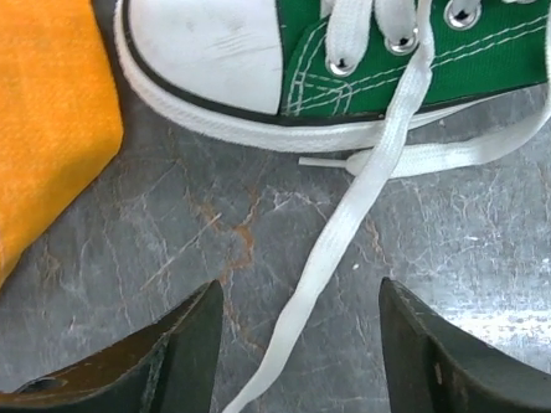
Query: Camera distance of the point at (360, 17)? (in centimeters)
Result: Approx. 13.6 centimeters
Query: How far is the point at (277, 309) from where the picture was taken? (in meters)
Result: Approx. 0.191 meters
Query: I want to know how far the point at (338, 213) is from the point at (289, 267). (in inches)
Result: Approx. 1.1 inches
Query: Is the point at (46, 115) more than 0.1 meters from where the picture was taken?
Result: Yep
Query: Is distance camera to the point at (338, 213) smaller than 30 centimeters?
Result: Yep
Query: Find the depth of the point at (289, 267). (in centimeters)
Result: Approx. 19.0 centimeters
